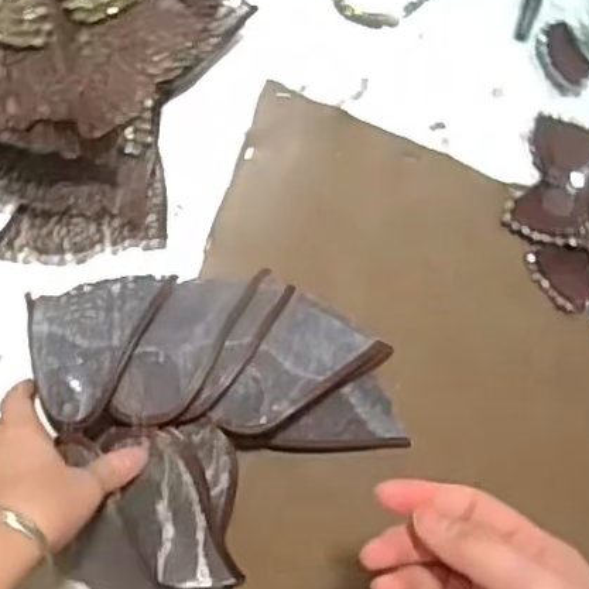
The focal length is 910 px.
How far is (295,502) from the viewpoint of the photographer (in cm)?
62.5

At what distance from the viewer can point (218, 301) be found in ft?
1.981

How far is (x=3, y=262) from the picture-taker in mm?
600

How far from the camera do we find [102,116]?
0.540 metres

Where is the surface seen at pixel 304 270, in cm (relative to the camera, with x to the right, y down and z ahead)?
(0.6, -1.8, 64.5)

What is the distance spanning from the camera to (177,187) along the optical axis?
0.627m

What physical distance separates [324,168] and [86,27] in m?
0.195

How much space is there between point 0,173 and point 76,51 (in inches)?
3.63

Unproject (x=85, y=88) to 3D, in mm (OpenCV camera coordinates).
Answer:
(-129, -127, 540)

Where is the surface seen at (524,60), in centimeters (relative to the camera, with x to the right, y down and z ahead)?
(16.9, -17.4, 67.4)

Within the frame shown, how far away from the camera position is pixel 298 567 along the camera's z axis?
24.59 inches

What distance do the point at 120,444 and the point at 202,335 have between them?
0.279 feet

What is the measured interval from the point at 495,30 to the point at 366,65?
0.337ft

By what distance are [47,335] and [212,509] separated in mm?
155

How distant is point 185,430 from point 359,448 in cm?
12.9

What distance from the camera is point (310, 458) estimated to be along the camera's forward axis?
0.624 m

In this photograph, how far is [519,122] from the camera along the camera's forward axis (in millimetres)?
673

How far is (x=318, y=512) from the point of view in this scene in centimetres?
62.8
